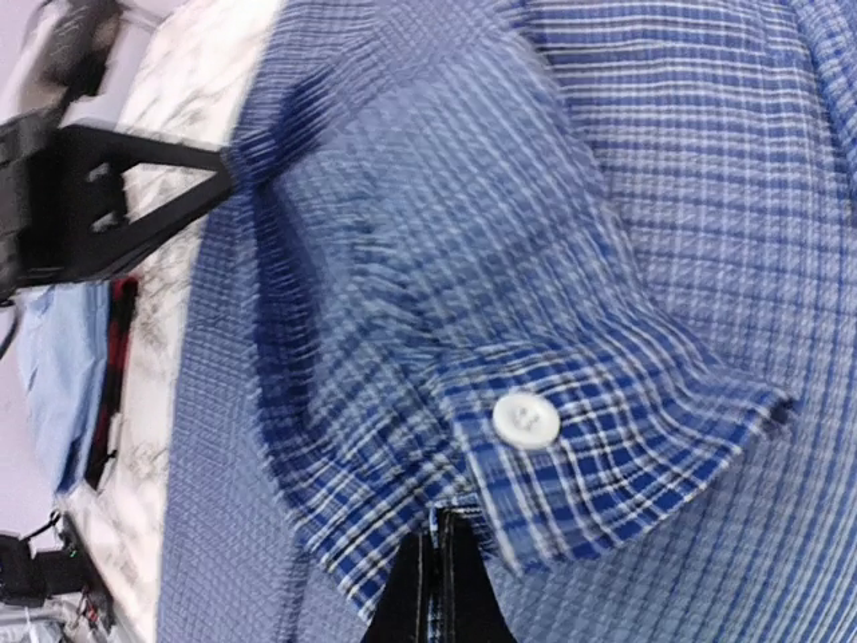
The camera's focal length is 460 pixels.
[request] From fingertips to the white button seen at [525, 419], what's the distance? Give it in cm. No need to be exact. Number only.
[reply] 4
[request] How far laterally do the gripper fingers have to travel to be aligned with the dark red shirt seen at [122, 328]? Give it in cm. No need to be exact.
[reply] left 26
[request] 30 centimeters forward along the gripper axis — would that still leave it short of the dark red shirt seen at [122, 328]? (Y/N)
[reply] N.
